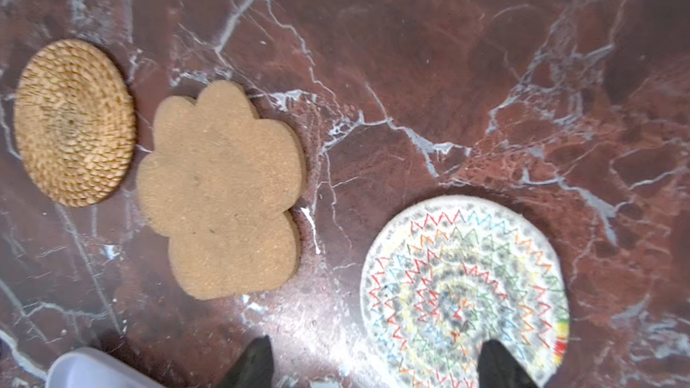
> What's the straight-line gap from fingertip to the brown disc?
Something like 10.4 in.
